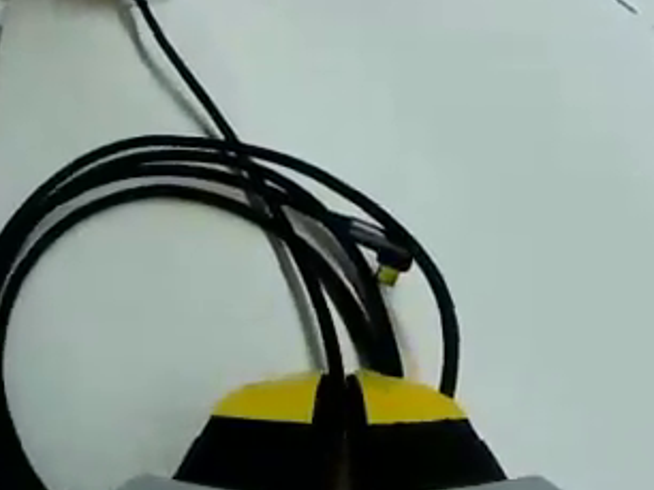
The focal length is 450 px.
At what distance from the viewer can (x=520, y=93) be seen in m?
0.23

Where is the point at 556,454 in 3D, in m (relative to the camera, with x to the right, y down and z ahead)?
(0.076, 0.074, 0.127)

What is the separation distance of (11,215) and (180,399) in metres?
0.10

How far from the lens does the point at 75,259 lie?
144 millimetres

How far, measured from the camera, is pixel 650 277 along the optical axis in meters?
0.17

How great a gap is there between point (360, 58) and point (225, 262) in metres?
0.14

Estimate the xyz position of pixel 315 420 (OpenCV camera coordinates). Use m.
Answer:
(-0.003, 0.037, 0.090)

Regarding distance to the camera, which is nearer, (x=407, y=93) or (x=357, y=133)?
(x=357, y=133)

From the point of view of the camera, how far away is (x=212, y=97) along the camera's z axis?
0.20m

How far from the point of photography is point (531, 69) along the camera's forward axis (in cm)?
24.8

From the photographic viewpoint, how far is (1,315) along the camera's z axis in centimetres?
12.5

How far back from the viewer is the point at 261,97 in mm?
200

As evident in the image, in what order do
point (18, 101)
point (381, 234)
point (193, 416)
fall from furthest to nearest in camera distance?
1. point (18, 101)
2. point (381, 234)
3. point (193, 416)

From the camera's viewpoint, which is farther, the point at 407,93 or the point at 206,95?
the point at 407,93

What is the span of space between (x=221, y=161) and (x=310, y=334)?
0.07 metres

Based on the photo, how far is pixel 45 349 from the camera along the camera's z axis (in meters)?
0.12

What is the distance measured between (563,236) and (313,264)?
110 millimetres

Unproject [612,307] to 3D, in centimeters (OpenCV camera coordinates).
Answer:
(11.8, 3.0, 16.1)

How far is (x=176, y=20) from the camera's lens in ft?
0.75

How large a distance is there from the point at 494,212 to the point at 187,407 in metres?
0.14

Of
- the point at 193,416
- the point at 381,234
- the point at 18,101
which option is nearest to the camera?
the point at 193,416

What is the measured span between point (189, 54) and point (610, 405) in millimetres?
250

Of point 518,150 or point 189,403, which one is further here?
point 518,150
